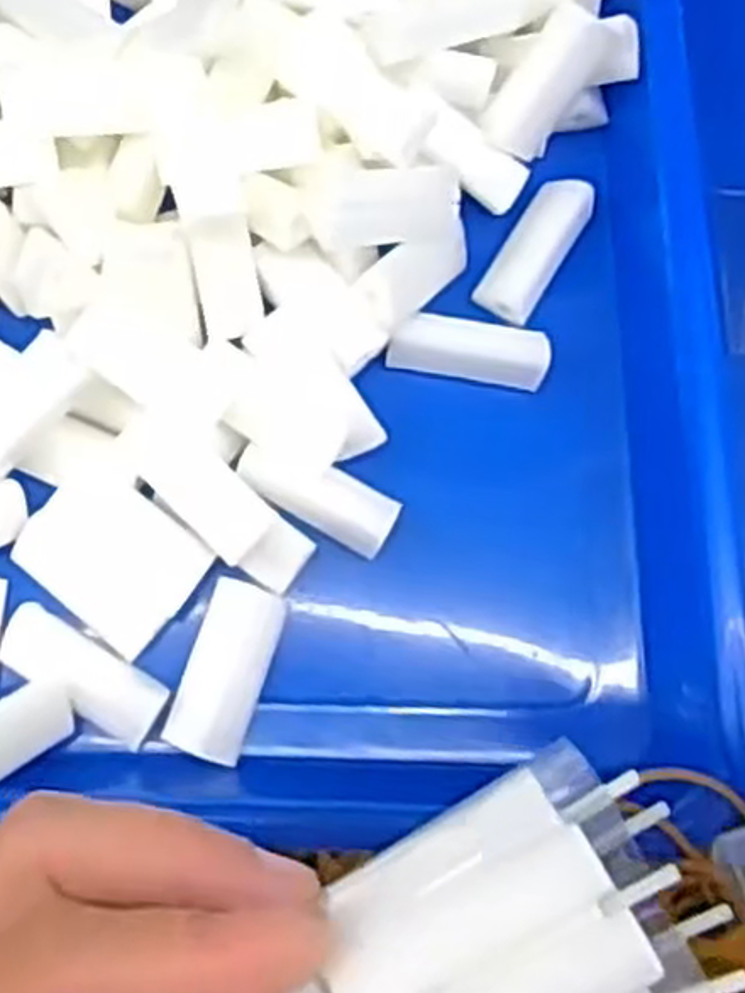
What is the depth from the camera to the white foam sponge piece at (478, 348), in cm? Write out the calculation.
Edge pixels: (391, 337), (551, 364)
Actual span parallel to the image plane ≈ 4.8 cm
Span in pixels = sqrt((551 - 391)^2 + (364 - 337)^2) = 162 px
Focal length ≈ 1160 px
Distance = focal length * actual span / span in pixels = 1160 * 4.8 / 162 = 34.4 cm
